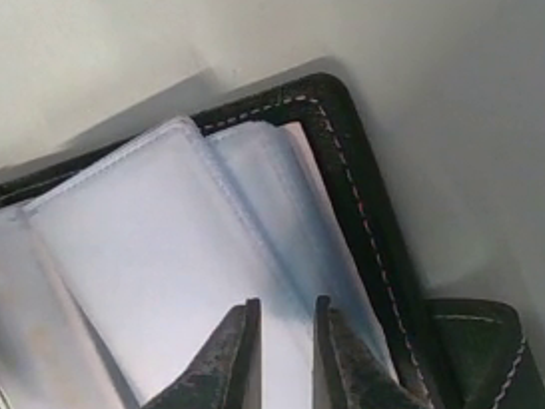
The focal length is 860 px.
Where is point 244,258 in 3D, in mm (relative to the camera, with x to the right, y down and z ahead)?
(-5, 10, 155)

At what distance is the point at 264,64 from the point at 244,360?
52 mm

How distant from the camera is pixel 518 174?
123 mm

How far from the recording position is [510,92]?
0.390 feet

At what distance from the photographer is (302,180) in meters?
0.141

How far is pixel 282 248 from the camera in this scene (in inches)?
5.86

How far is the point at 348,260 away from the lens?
5.60 inches

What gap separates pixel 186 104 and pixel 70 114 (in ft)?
0.113

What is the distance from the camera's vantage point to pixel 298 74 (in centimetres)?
14.0

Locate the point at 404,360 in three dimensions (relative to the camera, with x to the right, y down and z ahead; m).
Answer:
(0.022, 0.026, 0.140)

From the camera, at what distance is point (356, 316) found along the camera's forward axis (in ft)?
0.471

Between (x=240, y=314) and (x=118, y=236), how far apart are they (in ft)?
0.147

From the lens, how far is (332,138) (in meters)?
0.135

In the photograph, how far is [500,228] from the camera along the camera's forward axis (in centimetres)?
12.8

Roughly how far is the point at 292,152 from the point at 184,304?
45 mm

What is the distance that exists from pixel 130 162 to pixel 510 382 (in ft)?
0.264

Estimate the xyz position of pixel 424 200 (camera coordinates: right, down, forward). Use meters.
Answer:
(0.024, -0.001, 0.135)

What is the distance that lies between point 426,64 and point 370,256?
1.29 inches
